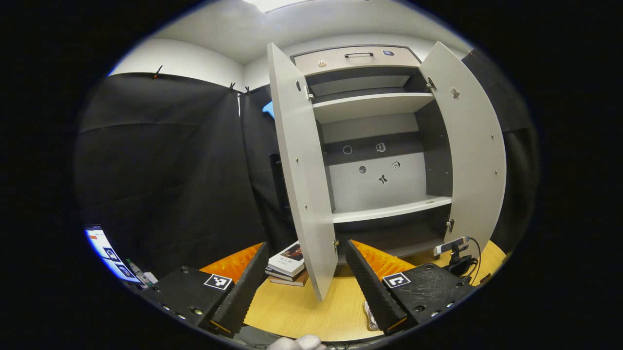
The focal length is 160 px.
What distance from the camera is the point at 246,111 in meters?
0.993

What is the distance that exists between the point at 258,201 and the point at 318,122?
72.9cm

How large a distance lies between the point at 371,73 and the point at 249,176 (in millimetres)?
991

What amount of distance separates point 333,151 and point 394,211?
1.329 ft

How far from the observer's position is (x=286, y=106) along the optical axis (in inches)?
10.16

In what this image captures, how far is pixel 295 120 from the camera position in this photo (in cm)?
28.9

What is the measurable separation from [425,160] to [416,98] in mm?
332

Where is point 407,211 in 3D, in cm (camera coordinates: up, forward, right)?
(-13.0, 42.2, 31.6)

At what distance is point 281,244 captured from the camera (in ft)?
3.475

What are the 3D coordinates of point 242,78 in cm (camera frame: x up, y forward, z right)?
(136.6, 141.7, -83.0)

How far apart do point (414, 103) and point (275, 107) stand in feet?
1.801

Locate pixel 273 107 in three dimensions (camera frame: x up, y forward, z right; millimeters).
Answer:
(130, 233, -61)

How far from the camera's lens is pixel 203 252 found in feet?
1.968

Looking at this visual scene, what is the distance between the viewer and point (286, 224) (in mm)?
1034

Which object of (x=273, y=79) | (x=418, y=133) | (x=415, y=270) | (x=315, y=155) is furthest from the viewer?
(x=418, y=133)

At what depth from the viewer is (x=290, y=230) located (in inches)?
40.78

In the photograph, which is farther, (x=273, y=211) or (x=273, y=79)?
(x=273, y=211)

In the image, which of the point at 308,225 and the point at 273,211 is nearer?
the point at 308,225

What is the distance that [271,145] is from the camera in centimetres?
100.0

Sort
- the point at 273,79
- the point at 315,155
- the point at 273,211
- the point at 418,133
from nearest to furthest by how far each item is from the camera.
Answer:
the point at 273,79, the point at 315,155, the point at 418,133, the point at 273,211

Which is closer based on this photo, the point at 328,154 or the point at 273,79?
the point at 273,79

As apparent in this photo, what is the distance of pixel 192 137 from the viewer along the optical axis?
0.660 meters

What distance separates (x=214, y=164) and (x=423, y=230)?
1144mm
